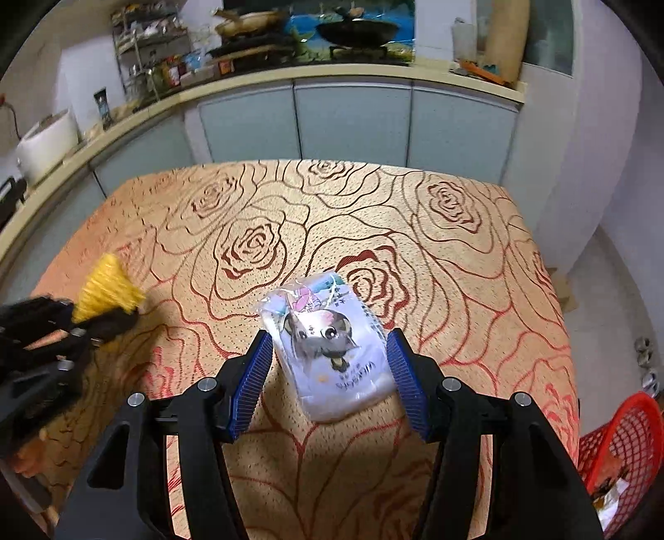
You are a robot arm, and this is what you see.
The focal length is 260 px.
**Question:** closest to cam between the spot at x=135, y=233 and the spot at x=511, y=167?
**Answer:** It looks like the spot at x=135, y=233 is nearer.

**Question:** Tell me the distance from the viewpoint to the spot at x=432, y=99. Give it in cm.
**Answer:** I'd say 60.3 cm.

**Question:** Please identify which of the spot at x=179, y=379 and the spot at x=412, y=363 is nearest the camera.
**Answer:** The spot at x=412, y=363, I think.

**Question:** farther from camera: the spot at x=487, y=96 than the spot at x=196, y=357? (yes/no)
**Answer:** yes

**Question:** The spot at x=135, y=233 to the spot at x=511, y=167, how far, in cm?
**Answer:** 101.9 cm or so.

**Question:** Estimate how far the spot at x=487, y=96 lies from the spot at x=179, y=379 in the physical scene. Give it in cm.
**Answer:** Estimated: 94.6 cm.

